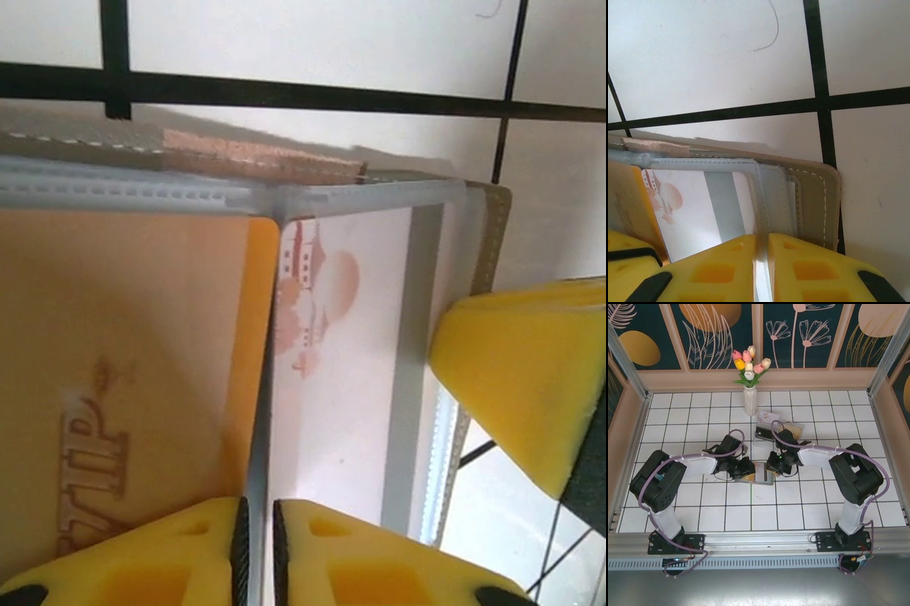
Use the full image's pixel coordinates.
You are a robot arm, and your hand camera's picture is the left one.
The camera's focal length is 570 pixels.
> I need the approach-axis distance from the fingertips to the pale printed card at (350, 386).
approx. 0.023 m
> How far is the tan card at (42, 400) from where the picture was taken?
approx. 0.067 m
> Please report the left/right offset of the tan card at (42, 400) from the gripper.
0.026 m to the left
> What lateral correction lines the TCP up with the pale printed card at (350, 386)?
0.017 m to the right
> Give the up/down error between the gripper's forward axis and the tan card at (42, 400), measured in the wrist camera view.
0.034 m up
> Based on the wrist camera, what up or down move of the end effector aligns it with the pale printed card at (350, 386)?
0.012 m up
